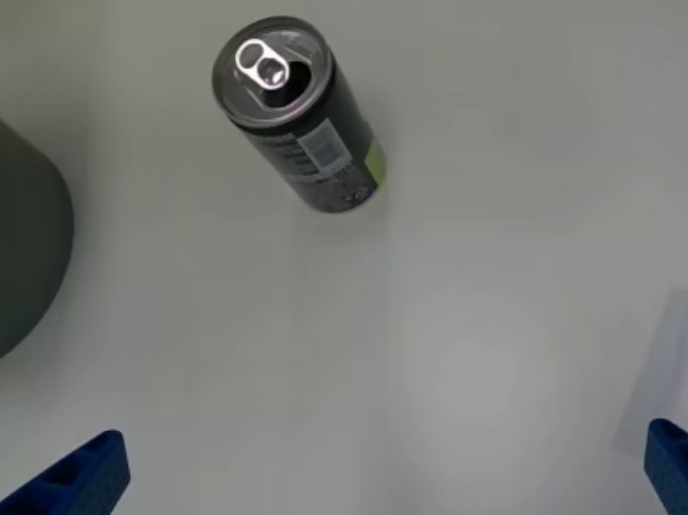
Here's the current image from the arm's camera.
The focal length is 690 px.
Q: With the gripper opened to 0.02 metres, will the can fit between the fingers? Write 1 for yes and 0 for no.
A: 0
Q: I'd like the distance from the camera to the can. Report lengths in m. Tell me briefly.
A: From where the picture was taken, the can is about 0.285 metres away.
